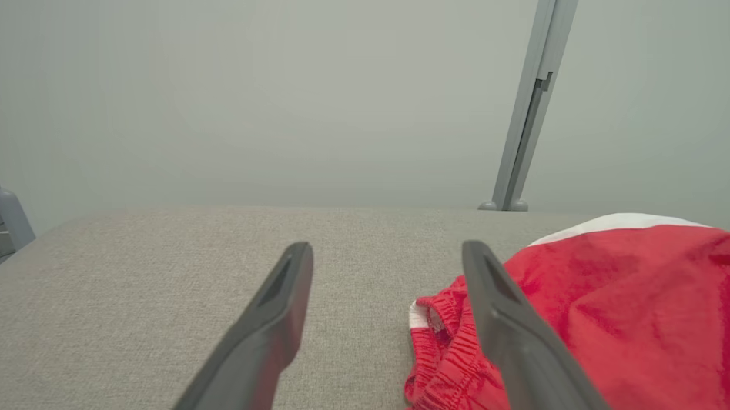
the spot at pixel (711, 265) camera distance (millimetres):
220
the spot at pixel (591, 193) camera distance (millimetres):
784
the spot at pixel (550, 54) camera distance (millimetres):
657
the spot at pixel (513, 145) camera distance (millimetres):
731
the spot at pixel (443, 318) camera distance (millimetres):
240
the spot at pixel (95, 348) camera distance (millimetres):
264
